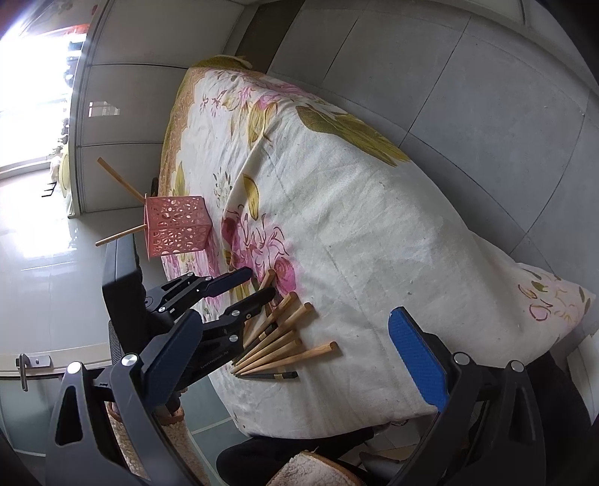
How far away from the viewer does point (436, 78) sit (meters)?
Point (436, 78) sits about 0.299 m away.
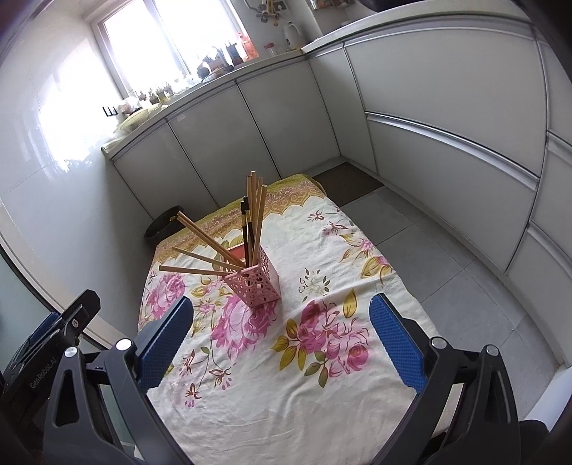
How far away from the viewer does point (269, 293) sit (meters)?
Point (269, 293) sits about 0.397 m away.
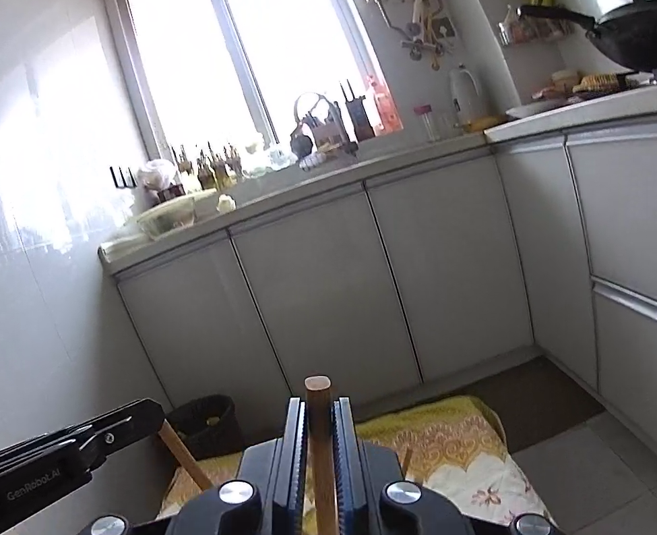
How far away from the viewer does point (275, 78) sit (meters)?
Point (275, 78) sits about 1.715 m away.
